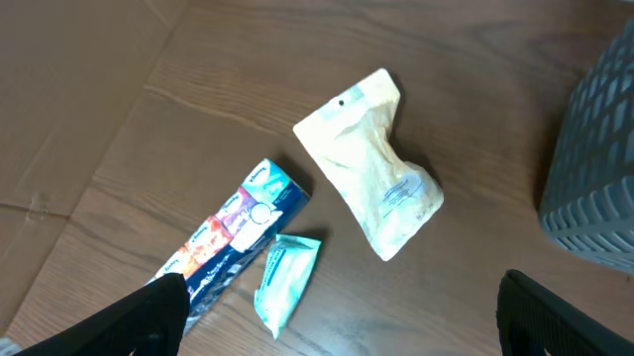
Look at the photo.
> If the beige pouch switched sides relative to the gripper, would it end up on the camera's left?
yes
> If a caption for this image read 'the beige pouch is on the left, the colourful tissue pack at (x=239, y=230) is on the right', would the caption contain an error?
yes
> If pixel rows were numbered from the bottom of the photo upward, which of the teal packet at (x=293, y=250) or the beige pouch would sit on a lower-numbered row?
the teal packet
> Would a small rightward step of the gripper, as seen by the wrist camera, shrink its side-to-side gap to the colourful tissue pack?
no
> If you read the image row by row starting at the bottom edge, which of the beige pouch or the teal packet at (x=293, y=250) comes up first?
the teal packet
